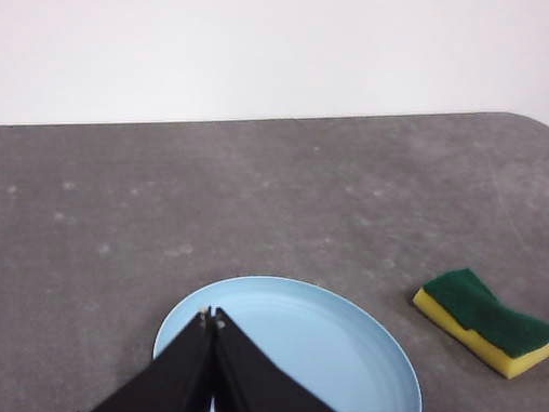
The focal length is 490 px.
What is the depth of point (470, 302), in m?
0.44
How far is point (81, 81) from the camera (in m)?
0.73
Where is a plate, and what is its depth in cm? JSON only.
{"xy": [317, 335], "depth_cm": 42.2}
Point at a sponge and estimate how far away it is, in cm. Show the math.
Pixel: (509, 339)
Edge pixels: (467, 346), (499, 301)
Apparent size = √((499 − 467)² + (346 − 301)²) = 55 px
Physical size ≈ 4.8 cm
Distance from the camera = focal length × physical size ÷ apparent size = 490 × 4.8 ÷ 55 = 42.8 cm
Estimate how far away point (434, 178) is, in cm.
72.1
